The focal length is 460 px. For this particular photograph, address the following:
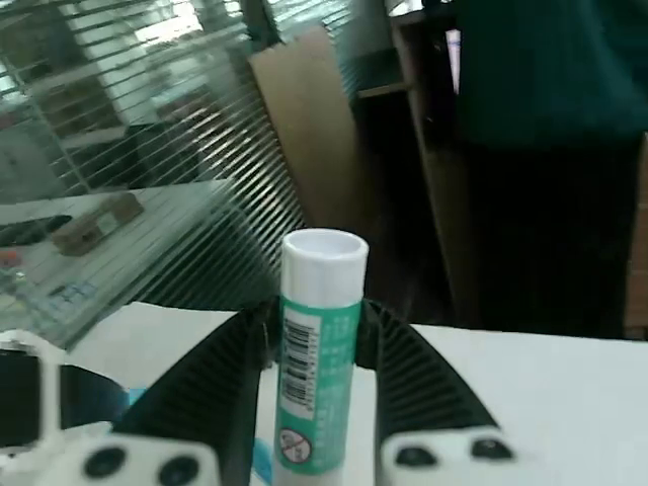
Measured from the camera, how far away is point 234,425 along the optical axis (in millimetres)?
86

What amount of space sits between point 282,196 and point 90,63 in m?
0.567

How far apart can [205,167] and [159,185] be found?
0.423 ft

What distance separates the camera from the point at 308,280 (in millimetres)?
120

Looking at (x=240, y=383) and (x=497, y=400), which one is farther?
(x=497, y=400)

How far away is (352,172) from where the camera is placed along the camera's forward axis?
157.2 cm

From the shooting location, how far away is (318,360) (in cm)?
12.6

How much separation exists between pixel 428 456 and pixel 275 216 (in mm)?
1181

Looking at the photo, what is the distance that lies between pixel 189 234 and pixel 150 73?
1.101 ft

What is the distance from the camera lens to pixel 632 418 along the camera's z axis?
376 mm

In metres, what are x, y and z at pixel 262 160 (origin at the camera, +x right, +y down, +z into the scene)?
(-0.186, -0.217, 1.193)

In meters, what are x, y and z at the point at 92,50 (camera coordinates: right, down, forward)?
(-0.432, -0.346, 0.819)

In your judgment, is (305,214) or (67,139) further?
(305,214)

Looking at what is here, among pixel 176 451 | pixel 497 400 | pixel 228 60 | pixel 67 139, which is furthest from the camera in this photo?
pixel 228 60

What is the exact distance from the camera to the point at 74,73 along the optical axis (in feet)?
2.603

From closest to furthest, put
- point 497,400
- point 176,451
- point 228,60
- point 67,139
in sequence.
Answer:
1. point 176,451
2. point 497,400
3. point 67,139
4. point 228,60

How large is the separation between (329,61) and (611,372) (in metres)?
1.251

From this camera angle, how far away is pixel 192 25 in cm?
100.1

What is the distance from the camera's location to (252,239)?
116.2 cm

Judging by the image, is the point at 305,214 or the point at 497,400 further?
the point at 305,214

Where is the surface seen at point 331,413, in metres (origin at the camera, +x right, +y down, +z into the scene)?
(-0.001, 0.049, 0.132)

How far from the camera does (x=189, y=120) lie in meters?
0.999

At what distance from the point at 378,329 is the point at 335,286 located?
0.016m
